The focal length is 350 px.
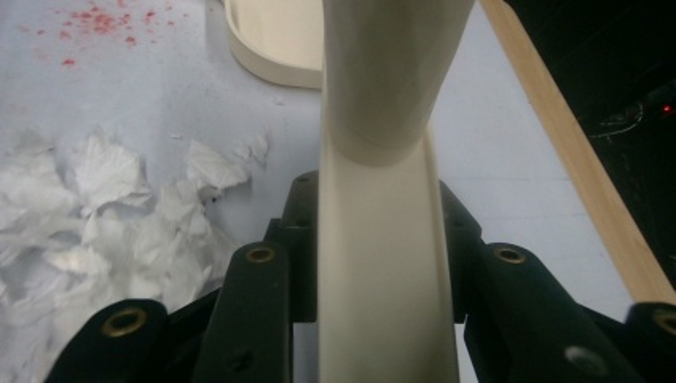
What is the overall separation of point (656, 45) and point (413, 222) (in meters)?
1.618

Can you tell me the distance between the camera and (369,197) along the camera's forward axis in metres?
0.084

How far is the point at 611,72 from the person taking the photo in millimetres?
1295

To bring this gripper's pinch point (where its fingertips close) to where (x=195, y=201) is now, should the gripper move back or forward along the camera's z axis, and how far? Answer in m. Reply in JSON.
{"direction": "forward", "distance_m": 0.046}

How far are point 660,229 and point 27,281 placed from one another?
6.153ft

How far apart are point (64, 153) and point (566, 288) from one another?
0.288m

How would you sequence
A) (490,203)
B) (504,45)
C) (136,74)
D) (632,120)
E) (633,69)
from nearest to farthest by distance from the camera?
(136,74)
(490,203)
(504,45)
(633,69)
(632,120)

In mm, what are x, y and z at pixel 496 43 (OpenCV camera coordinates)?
(157, -146, 341)

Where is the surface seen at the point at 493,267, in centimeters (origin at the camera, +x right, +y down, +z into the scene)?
(3.1, 1.5, 6.9)

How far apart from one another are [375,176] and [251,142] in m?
0.113

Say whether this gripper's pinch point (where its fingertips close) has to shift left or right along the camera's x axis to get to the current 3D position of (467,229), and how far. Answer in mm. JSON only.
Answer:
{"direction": "right", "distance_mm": 23}

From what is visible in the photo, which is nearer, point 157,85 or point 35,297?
point 35,297

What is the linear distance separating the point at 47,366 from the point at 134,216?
0.057 metres

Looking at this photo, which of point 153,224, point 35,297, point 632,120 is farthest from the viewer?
point 632,120

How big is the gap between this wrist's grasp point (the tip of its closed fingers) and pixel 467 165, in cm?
15.6

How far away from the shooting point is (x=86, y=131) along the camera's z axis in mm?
155

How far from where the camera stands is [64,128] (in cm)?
15.2

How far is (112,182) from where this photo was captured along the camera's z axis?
0.488 ft

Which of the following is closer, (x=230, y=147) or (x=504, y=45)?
(x=230, y=147)

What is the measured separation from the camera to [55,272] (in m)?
0.125

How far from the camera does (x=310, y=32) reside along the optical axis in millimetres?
239

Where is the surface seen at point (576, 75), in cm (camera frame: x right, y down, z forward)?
(94.6, -45.7, 136.1)

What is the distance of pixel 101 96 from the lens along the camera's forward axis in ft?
0.540

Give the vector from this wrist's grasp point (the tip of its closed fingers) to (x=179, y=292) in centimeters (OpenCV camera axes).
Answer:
(-7.1, 3.4, 2.4)

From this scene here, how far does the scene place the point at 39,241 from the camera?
0.421ft

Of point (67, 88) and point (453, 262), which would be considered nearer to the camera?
point (453, 262)

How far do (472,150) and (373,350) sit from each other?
0.702ft
